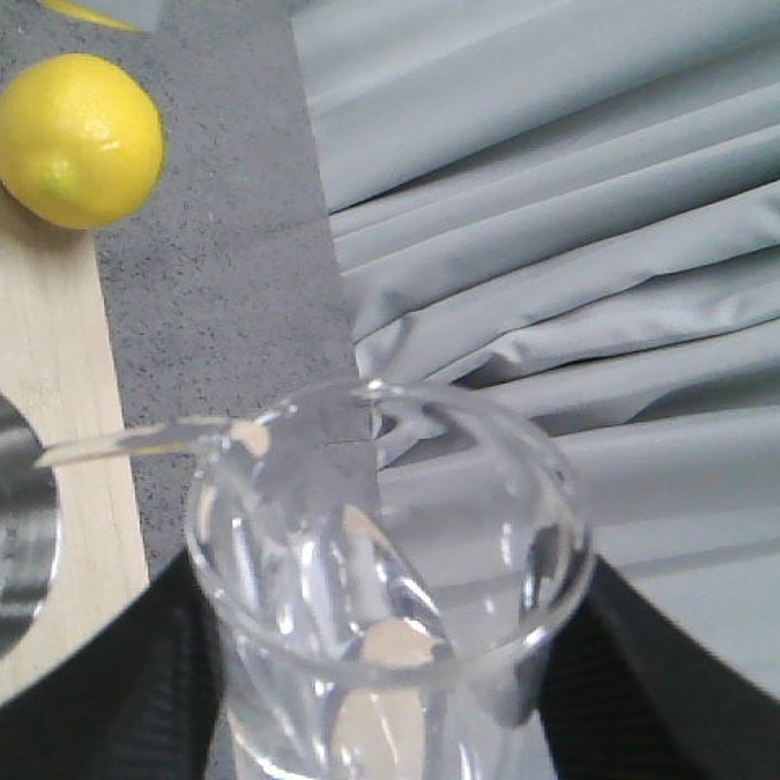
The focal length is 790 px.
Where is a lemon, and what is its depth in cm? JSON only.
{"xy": [73, 125], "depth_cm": 30.0}
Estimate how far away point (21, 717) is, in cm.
7.1
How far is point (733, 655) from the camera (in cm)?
59.9
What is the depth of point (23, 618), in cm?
13.6
